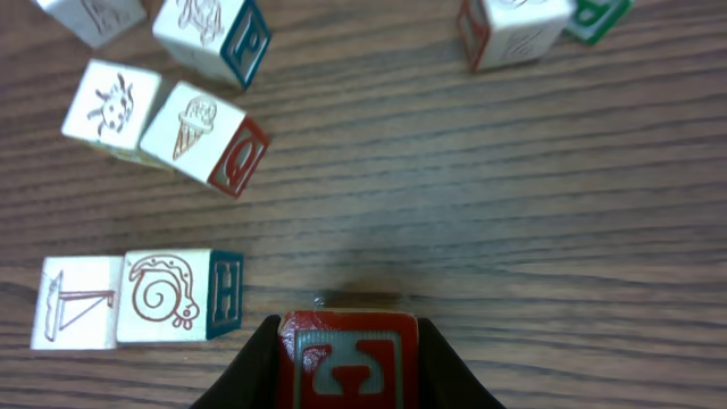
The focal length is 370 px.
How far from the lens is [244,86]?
0.16 m

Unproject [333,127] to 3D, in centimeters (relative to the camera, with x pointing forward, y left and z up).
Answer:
(16.1, 1.2, 3.3)

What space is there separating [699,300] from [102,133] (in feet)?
0.76

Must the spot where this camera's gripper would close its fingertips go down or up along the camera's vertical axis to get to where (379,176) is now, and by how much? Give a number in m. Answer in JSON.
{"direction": "up", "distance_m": 0.046}

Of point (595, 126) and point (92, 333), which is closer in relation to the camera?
point (92, 333)

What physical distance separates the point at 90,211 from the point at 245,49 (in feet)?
0.32

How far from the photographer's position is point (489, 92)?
6.31 inches

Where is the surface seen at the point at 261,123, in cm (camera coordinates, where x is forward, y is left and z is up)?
(16.3, 4.4, 3.5)

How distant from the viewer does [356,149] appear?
6.24 inches

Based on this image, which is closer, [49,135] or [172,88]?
[172,88]

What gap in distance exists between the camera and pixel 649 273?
14.2 cm

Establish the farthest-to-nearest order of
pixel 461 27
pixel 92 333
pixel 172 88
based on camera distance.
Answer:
pixel 461 27 → pixel 172 88 → pixel 92 333

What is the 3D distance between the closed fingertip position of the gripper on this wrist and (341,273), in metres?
0.05

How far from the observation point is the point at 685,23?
0.16 m

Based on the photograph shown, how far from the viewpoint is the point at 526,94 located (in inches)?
6.27

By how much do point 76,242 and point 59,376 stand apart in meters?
0.05

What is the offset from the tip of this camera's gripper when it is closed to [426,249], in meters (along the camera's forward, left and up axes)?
(0.054, -0.027, 0.016)

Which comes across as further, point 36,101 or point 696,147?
point 36,101

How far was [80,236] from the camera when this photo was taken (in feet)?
0.52

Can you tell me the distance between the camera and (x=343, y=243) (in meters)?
0.15

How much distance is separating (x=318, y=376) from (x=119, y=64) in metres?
0.18

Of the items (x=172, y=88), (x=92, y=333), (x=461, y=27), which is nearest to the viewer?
(x=92, y=333)

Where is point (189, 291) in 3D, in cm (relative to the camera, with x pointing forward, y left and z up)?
(12.0, 5.6, -2.9)

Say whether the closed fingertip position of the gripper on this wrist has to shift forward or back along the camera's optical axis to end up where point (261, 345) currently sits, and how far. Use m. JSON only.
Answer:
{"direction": "back", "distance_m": 0.019}

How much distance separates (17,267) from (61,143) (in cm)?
5.7

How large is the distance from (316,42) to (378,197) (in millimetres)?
79

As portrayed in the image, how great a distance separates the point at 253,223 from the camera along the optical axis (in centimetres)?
15.4
